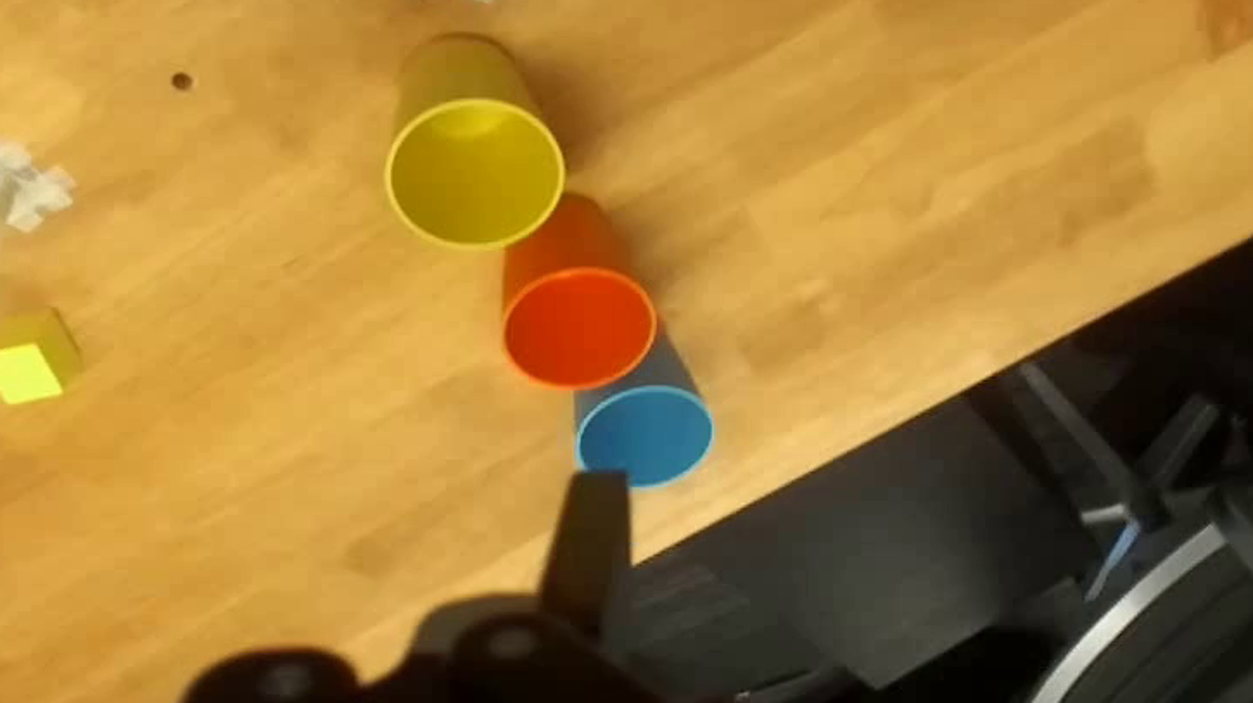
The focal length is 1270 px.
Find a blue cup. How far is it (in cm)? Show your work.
Location: (633, 425)
Edges: (582, 469), (695, 388)
Span in pixels = √((695 - 582)² + (469 - 388)²) = 139 px
Physical span ≈ 7.8 cm
Distance = focal length × physical span / span in pixels = 1270 × 7.8 / 139 = 71.3 cm
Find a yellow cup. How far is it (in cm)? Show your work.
Location: (472, 166)
Edges: (463, 248), (496, 45)
Span in pixels = √((496 - 463)² + (248 - 45)²) = 206 px
Physical span ≈ 9.5 cm
Distance = focal length × physical span / span in pixels = 1270 × 9.5 / 206 = 58.6 cm
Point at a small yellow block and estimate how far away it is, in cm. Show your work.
Location: (26, 356)
Edges: (10, 319), (49, 397)
Span in pixels = √((49 - 10)² + (397 - 319)²) = 87 px
Physical span ≈ 4.2 cm
Distance = focal length × physical span / span in pixels = 1270 × 4.2 / 87 = 61.3 cm
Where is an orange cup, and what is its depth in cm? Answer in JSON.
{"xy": [579, 322], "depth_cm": 68.7}
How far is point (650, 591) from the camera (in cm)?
210.6
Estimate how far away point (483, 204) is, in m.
0.594
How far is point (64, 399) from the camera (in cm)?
68.7
